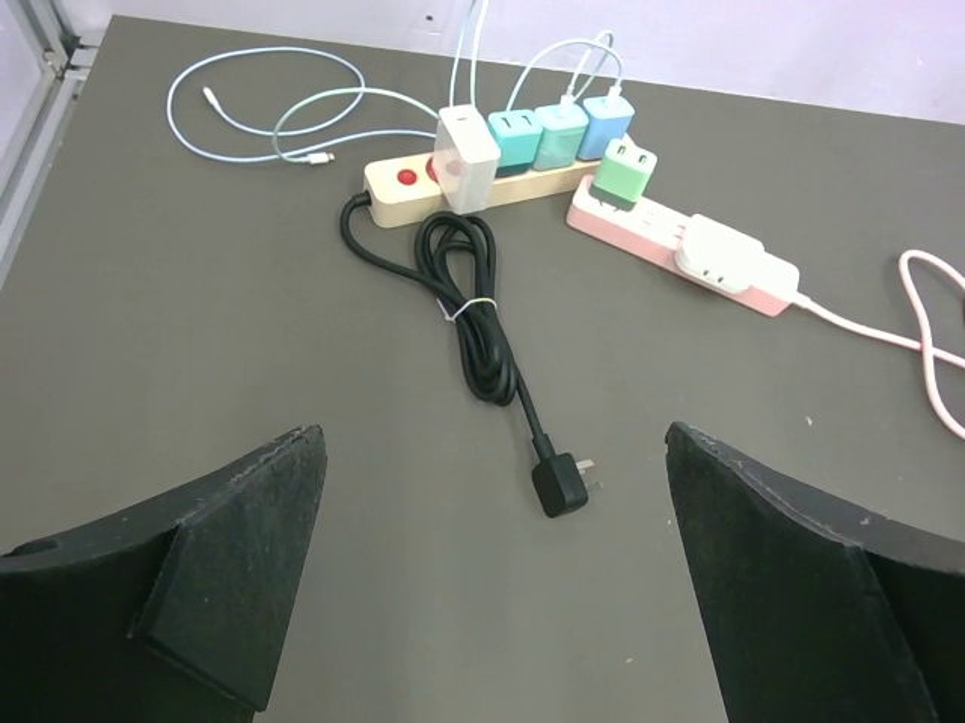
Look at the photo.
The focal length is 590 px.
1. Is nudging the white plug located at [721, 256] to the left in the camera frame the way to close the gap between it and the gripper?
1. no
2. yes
2
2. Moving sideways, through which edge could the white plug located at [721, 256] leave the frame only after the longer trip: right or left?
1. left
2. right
1
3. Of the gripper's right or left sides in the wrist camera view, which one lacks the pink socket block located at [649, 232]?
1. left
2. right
1
